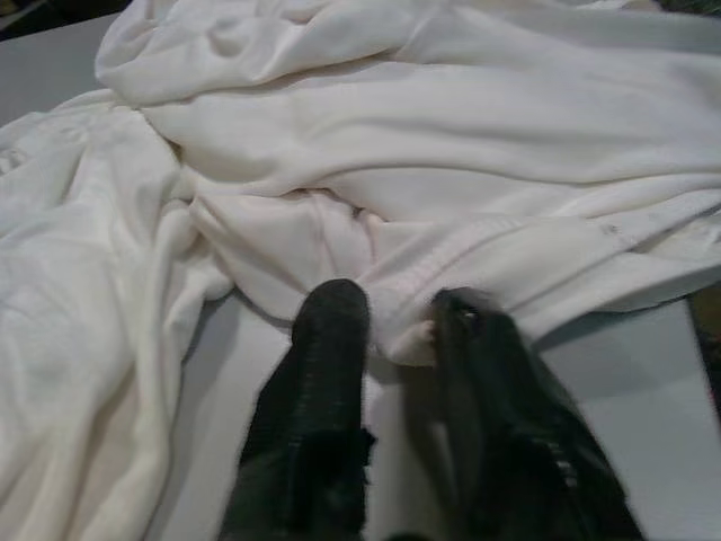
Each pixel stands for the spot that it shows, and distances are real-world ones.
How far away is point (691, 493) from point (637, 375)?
2.5 cm

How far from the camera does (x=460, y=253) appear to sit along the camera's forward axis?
4.39 inches

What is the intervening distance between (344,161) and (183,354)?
0.074 metres

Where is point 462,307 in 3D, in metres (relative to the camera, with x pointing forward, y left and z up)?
(0.091, -0.021, -0.007)

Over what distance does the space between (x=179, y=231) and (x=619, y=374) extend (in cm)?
13.1

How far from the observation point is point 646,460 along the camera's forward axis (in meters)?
0.091

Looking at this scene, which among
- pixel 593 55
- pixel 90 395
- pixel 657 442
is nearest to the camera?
pixel 657 442

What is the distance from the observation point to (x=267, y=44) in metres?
0.153

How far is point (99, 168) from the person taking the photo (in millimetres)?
180

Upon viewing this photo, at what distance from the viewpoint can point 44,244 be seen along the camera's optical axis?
0.149 m

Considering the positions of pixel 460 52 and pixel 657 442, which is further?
pixel 460 52

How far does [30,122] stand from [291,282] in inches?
7.90

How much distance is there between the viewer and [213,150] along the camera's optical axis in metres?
0.148

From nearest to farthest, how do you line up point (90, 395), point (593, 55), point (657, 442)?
point (657, 442)
point (90, 395)
point (593, 55)

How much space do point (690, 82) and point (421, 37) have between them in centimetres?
8.6

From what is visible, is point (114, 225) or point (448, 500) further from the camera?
point (114, 225)

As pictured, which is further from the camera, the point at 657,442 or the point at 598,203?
the point at 598,203

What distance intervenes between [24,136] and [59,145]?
30mm

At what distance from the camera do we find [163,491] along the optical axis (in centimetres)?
11.2

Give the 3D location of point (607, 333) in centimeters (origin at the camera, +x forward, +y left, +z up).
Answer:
(10.8, -6.1, -1.5)

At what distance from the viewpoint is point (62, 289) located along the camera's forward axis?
134 mm

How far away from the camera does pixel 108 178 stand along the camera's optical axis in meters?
0.172

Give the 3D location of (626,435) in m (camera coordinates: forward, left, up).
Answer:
(0.095, -0.058, -0.035)
